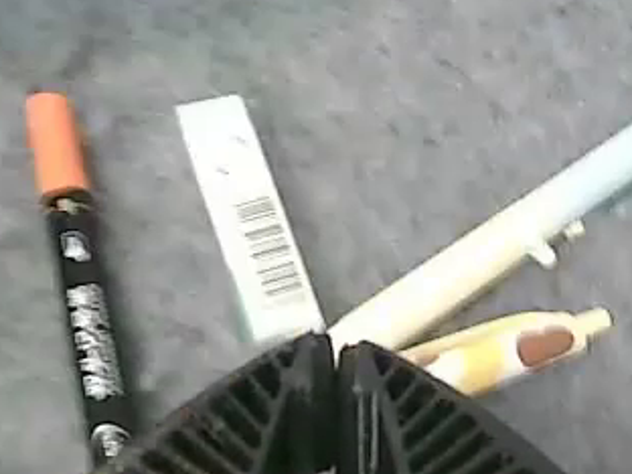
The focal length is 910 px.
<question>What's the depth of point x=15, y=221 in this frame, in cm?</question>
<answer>21.9</answer>
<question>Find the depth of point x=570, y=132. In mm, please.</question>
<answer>243</answer>
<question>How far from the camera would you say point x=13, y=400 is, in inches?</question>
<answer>8.1</answer>
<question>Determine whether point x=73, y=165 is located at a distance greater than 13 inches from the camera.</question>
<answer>no</answer>
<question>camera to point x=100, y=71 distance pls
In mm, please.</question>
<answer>235</answer>
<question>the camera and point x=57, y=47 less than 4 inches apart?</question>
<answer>no</answer>
